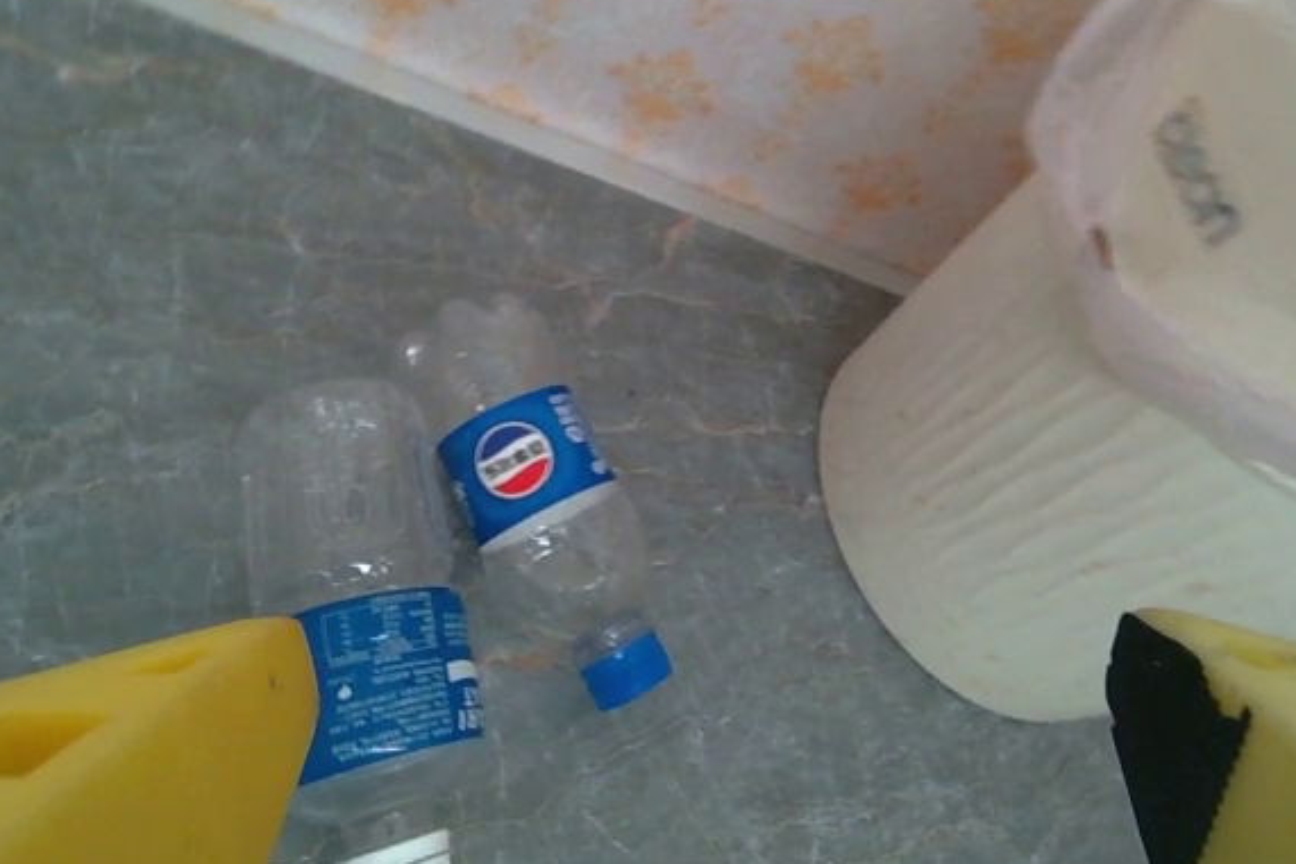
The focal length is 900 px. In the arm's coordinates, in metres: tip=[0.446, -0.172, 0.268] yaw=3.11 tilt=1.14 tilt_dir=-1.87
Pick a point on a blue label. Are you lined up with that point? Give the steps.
Blue label: at (393, 651)
Going straight down, the gripper lands at: (333, 843)
Error right in the image ~ 0.002 m
Error up in the image ~ 0.046 m
Image right, in the arm's axes = (cos(yaw), sin(yaw)) = (cos(3.11), sin(3.11)) = (-1.000, 0.032)
Image up, in the arm's axes = (-sin(yaw), cos(yaw)) = (-0.032, -1.000)
Move = error right * image right + error up * image up = 0.002 * (-1.000, 0.032) + 0.046 * (-0.032, -1.000) = (-0.003, -0.046) m
Goal = tip + move = (0.446, -0.172) + (-0.003, -0.046) = (0.443, -0.218) m
Length of the move = sqrt((-0.003)**2 + (-0.046)**2) = 0.046 m
Lined up (within 0.02 m)? 0.046 >= 0.02, so no
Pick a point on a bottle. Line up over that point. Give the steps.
Bottle: at (554, 522)
Going straight down, the gripper lands at: (333, 843)
Error right in the image ~ 0.050 m
Error up in the image ~ 0.099 m
Image right, in the arm's axes = (cos(yaw), sin(yaw)) = (cos(3.11), sin(3.11)) = (-1.000, 0.032)
Image up, in the arm's axes = (-sin(yaw), cos(yaw)) = (-0.032, -1.000)
Move = error right * image right + error up * image up = 0.050 * (-1.000, 0.032) + 0.099 * (-0.032, -1.000) = (-0.053, -0.097) m
Goal = tip + move = (0.446, -0.172) + (-0.053, -0.097) = (0.393, -0.269) m
Length of the move = sqrt((-0.053)**2 + (-0.097)**2) = 0.111 m
Lined up before moving (within 0.02 m)? 0.111 >= 0.02, so no
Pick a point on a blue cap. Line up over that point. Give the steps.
Blue cap: at (641, 667)
Going straight down, the gripper lands at: (333, 843)
Error right in the image ~ 0.090 m
Error up in the image ~ 0.058 m
Image right, in the arm's axes = (cos(yaw), sin(yaw)) = (cos(3.11), sin(3.11)) = (-1.000, 0.032)
Image up, in the arm's axes = (-sin(yaw), cos(yaw)) = (-0.032, -1.000)
Move = error right * image right + error up * image up = 0.090 * (-1.000, 0.032) + 0.058 * (-0.032, -1.000) = (-0.092, -0.055) m
Goal = tip + move = (0.446, -0.172) + (-0.092, -0.055) = (0.354, -0.227) m
Length of the move = sqrt((-0.092)**2 + (-0.055)**2) = 0.107 m
Lined up before moving (within 0.02 m)? 0.107 >= 0.02, so no
